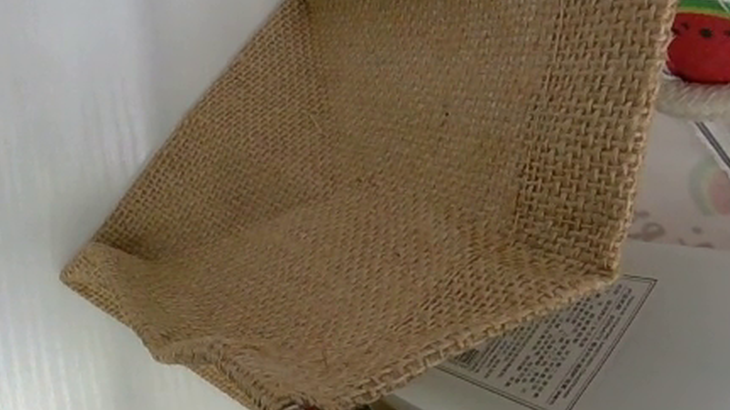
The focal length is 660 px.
Prompt: Which way is the white bottle at <641, 404> from the gripper, left or right?
Response: right

Prompt: The bag at <400, 180>, left of the hand or right of it?
Response: right

Prompt: What is the distance between the camera and the white bottle at <641, 404> (inches)?
Response: ~6.4 inches

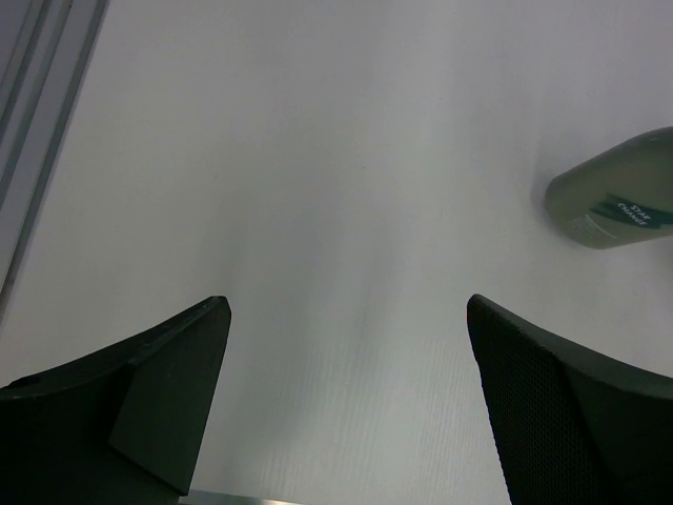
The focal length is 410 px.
Prompt: Which way is the bottle at <613, 202> from the gripper, left or right?
Response: right

Prompt: What is the distance between the camera and the bottle at <613, 202> (inches)?
Response: ~12.2 inches

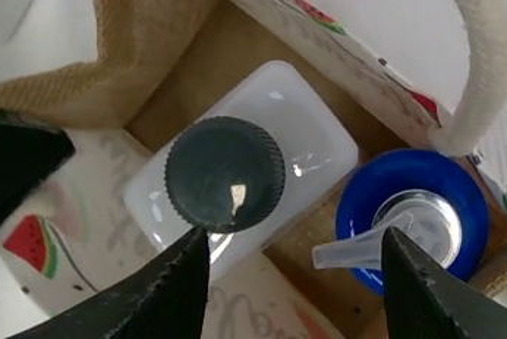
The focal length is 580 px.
Prompt: Which way is the bag at <188, 22> from the gripper, left or right?
Response: left

Prompt: What is the distance between the camera and the white bottle at <270, 150> (inches)?
Response: ~6.7 inches

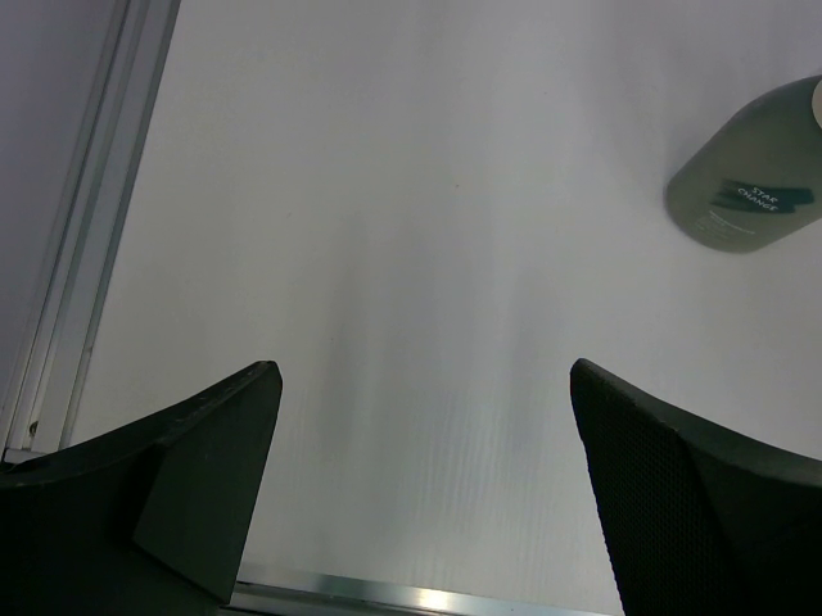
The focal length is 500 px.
Prompt: Which way is the bottle at <749, 189> from the gripper, left or right?
Response: right

Prompt: What is the distance between the camera and the bottle at <749, 189> (inches)?
Response: ~12.0 inches

